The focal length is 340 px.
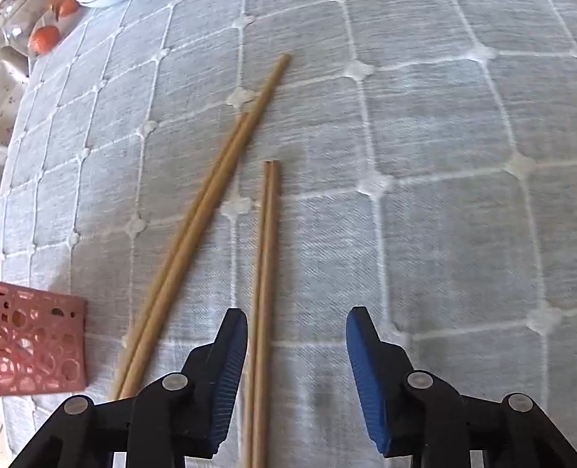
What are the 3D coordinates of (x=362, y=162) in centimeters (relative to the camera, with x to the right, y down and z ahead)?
(3.5, -3.4, 15.7)

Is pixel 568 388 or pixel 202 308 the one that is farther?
pixel 202 308

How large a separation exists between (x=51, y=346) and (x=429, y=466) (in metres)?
0.212

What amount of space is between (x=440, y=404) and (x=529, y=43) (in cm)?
19.2

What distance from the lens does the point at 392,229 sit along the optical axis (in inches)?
5.71

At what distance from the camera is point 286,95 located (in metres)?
0.180

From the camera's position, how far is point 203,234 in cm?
17.7

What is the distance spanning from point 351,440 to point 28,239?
0.981ft

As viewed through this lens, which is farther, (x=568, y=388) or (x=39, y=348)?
(x=39, y=348)

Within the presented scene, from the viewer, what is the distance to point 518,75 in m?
0.135

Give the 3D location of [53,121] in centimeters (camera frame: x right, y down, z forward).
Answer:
(-23.3, -11.0, 26.5)

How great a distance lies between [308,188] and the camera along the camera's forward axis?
0.163 m

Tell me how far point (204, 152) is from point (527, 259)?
0.176 meters

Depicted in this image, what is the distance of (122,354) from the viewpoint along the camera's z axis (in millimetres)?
179

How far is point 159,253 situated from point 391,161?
0.134 metres

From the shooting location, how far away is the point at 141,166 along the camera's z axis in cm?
20.6

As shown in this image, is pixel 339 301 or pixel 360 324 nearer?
pixel 360 324

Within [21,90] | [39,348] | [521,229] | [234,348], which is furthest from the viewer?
[21,90]

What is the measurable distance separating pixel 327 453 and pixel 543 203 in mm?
149

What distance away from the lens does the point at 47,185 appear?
245mm

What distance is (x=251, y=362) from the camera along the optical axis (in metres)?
0.150

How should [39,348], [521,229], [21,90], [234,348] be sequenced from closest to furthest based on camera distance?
[234,348]
[521,229]
[39,348]
[21,90]

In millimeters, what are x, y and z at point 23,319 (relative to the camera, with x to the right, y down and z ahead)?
(-156, 50, 151)
